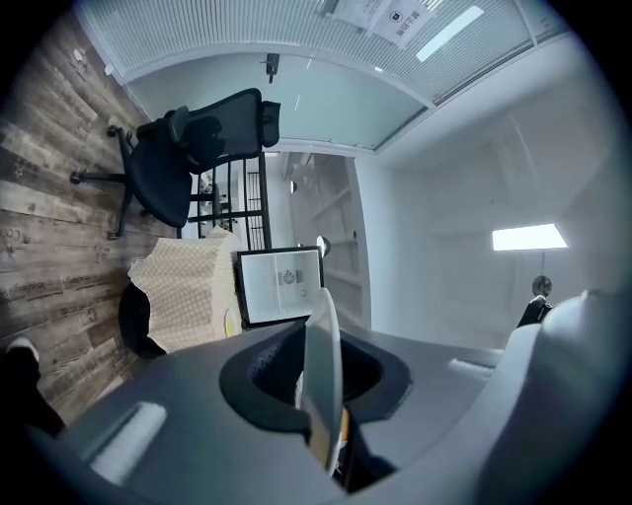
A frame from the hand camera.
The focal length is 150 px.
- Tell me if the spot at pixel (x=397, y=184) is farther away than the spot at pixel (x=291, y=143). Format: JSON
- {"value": true}
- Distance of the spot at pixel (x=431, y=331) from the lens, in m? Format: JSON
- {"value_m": 2.24}
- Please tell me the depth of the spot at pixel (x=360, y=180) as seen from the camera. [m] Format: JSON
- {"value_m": 1.80}
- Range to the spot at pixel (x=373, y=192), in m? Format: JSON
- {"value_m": 1.88}
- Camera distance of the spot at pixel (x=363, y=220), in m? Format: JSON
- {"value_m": 1.82}
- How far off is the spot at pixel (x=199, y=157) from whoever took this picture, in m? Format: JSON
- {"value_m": 0.76}
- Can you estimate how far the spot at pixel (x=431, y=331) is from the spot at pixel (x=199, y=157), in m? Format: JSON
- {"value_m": 4.01}
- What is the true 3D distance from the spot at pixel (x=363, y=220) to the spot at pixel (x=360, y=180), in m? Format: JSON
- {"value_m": 0.53}
